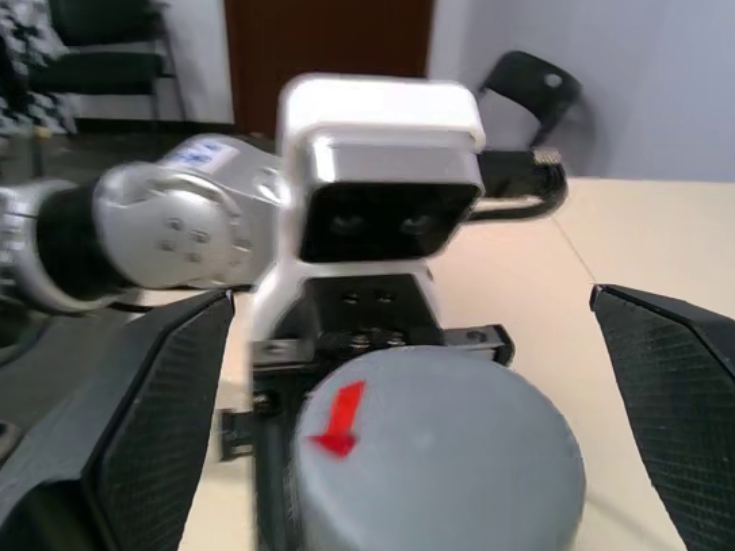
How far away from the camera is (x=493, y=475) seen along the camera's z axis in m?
0.08

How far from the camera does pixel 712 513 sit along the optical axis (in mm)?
70

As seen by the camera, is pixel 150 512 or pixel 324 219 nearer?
pixel 150 512

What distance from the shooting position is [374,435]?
81 millimetres

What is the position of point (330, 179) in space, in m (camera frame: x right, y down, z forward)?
(-0.008, -0.021, 0.114)

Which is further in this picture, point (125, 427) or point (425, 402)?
point (425, 402)

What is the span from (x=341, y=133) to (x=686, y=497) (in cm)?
9.2

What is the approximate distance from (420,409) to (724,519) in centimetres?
4.3

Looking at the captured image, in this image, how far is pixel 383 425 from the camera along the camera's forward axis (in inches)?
3.26

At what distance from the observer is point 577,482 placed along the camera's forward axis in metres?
0.08

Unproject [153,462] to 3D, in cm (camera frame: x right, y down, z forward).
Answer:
(-2.7, 2.3, 6.8)

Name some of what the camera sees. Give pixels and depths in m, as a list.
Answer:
- lid [433, 471]: 0.077 m

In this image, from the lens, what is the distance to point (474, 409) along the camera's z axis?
8.7 centimetres

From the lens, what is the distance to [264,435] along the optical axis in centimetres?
13.0

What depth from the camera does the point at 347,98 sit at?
120 millimetres

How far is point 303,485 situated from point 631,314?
2.36 inches
